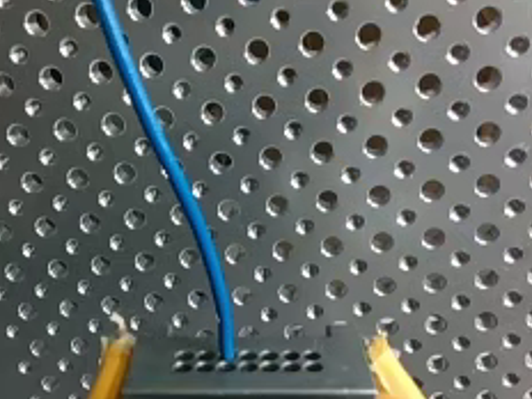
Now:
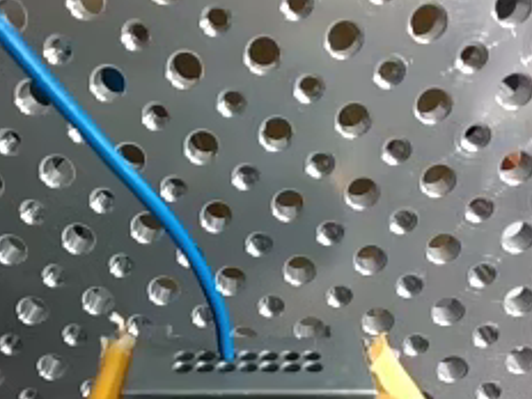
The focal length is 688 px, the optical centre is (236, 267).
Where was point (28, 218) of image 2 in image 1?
[229, 88]
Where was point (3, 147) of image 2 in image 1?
[220, 31]
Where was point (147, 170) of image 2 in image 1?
[325, 54]
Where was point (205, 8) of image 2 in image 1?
out of view
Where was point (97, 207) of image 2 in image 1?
[282, 82]
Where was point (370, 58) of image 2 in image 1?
out of view
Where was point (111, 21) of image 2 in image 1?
out of view
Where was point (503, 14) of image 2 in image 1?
out of view
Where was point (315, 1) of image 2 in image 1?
out of view
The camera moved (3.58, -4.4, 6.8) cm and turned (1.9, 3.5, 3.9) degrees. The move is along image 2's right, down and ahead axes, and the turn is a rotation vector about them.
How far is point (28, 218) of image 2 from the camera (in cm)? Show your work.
In image 1: (229, 88)
Lens distortion: small
Without the rotation = (229, 88) rotated by (-1.9, -3.5, -3.9) degrees = (176, 114)
Shift in x = 176 − 28 = 148 px
Pixels from centre = 176 − 236 = -60 px
Depth = (focal length × move right − pixels from centre × move ahead) ÷ shift = (688 × 3.58 − (-60) × 6.8) ÷ 148 = (2463.04 − (-408)) ÷ 148 = 2871.04 ÷ 148 = 19.4 cm
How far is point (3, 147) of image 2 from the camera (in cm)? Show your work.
In image 1: (220, 31)
Lens distortion: small
Without the rotation = (220, 31) rotated by (-1.9, -3.5, -3.9) degrees = (163, 58)
Shift in x = 163 − 3 = 160 px
Pixels from centre = 163 − 236 = -73 px
Depth = (focal length × move right − pixels from centre × move ahead) ÷ shift = (688 × 3.58 − (-73) × 6.8) ÷ 160 = (2463.04 − (-496.4)) ÷ 160 = 2959.44 ÷ 160 = 18.5 cm
